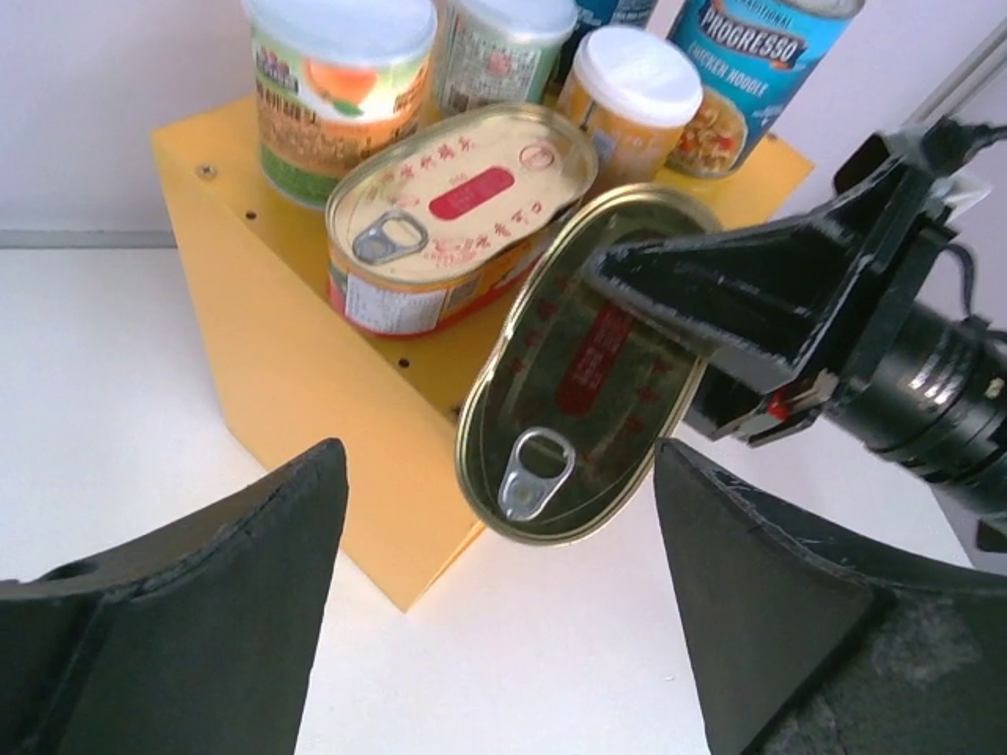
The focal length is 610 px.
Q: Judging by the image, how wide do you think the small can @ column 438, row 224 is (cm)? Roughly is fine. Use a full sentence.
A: To fit around the small can @ column 438, row 224, the fingers should spread 8 centimeters.
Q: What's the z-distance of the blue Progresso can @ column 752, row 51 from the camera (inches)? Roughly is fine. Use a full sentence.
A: The distance from the camera to the blue Progresso can @ column 752, row 51 is 13 inches.
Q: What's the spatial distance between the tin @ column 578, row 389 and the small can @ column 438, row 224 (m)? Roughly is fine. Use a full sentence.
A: The small can @ column 438, row 224 lies at a distance from the tin @ column 578, row 389 of about 0.10 meters.
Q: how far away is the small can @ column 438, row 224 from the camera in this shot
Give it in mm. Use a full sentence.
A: The camera is separated from the small can @ column 438, row 224 by 259 millimeters.
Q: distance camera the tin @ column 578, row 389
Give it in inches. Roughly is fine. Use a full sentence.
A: The z-distance from the camera to the tin @ column 578, row 389 is 9 inches.
